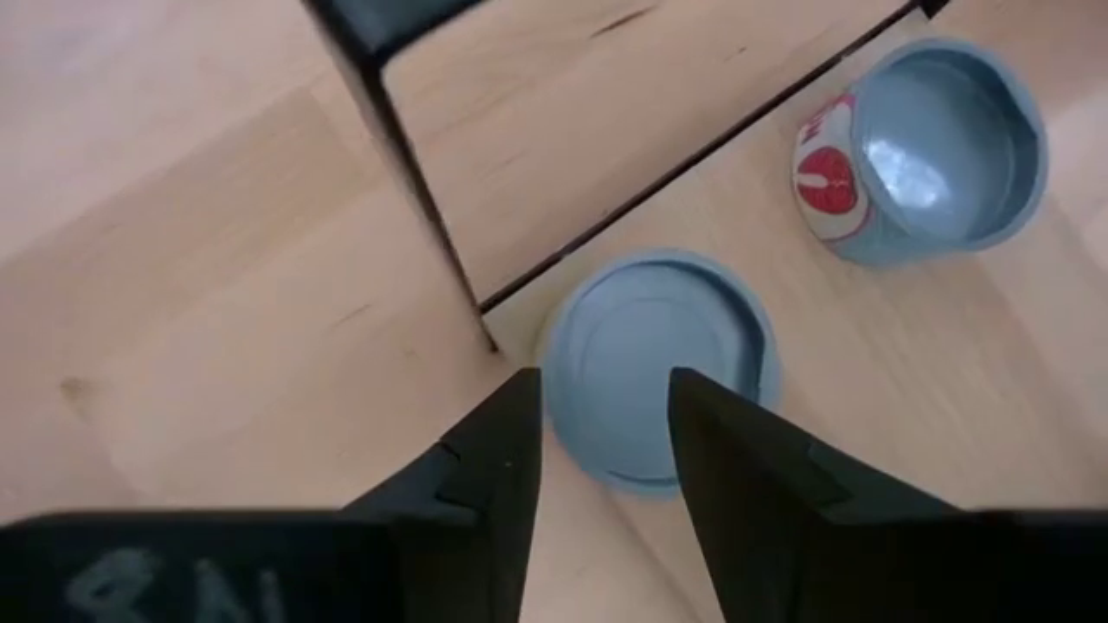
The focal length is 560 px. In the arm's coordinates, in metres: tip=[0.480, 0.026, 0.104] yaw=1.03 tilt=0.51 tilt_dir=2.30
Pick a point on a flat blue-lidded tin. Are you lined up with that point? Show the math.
Flat blue-lidded tin: at (657, 366)
Going straight down, the gripper lands at: (579, 401)
Gap right in the picture ≈ 0.020 m
Gap up in the picture ≈ 0.009 m
Picture right, in the arm's axes = (cos(yaw), sin(yaw)) = (cos(1.03), sin(1.03)) = (0.515, 0.857)
Picture up, in the arm's axes = (-sin(yaw), cos(yaw)) = (-0.857, 0.515)
Move = gap right · picture right + gap up · picture up = 0.020 · (0.515, 0.857) + 0.009 · (-0.857, 0.515) = (0.003, 0.022) m
Target = tip + move = (0.480, 0.026) + (0.003, 0.022) = (0.483, 0.048) m
Distance to move = √(0.003² + 0.022²) = 0.022 m
Lined up (within 0.02 m)? 0.022 ≥ 0.02, so no
